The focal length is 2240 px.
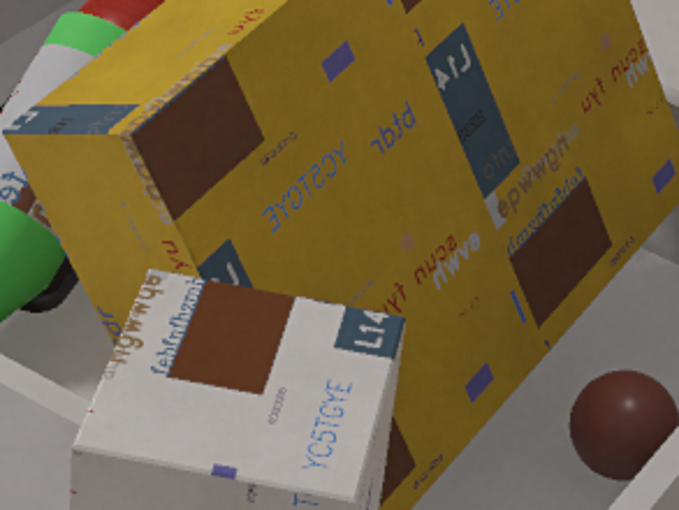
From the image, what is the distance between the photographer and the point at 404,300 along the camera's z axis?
735 mm

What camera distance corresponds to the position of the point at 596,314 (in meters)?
0.88

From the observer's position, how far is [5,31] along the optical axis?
994 mm

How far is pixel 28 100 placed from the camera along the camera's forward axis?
32.46 inches

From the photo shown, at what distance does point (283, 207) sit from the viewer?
693mm
